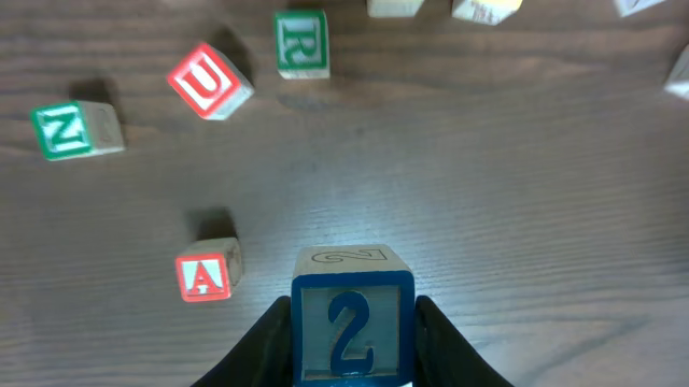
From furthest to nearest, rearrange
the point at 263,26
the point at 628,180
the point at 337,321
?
the point at 628,180
the point at 263,26
the point at 337,321

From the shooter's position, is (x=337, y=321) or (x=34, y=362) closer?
(x=337, y=321)

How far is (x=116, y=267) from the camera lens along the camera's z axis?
0.790 feet

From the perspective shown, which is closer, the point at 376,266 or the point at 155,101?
the point at 376,266

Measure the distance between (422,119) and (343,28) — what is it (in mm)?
74

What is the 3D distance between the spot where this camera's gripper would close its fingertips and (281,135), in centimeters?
15.3

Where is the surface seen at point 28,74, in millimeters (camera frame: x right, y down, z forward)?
(-199, -75, 216)

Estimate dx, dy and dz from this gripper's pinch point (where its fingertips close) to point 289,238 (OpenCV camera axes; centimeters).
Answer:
(-3.9, -0.4, 14.3)

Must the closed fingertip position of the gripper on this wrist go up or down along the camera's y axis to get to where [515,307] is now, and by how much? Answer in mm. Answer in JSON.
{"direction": "down", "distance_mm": 48}

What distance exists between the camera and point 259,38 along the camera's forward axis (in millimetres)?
213

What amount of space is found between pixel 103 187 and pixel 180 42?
108mm

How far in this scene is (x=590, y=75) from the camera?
21.9cm

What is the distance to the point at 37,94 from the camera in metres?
0.218

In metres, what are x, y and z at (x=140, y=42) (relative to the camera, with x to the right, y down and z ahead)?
(-0.127, -0.093, 0.213)

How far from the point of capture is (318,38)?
0.184 meters

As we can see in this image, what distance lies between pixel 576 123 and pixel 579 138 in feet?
0.033

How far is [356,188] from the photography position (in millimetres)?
232

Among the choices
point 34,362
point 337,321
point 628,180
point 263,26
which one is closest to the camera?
point 337,321

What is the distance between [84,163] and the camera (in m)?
0.227

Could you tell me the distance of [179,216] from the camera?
9.22 inches

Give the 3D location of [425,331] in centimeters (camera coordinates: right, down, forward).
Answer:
(1.7, 3.0, 7.5)

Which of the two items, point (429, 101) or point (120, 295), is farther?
point (120, 295)

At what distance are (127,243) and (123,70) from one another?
0.114 metres

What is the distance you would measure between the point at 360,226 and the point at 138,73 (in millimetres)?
171

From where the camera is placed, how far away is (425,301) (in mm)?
84

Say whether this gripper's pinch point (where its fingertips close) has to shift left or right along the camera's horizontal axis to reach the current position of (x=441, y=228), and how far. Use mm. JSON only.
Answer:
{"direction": "right", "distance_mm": 65}

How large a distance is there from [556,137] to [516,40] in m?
0.067
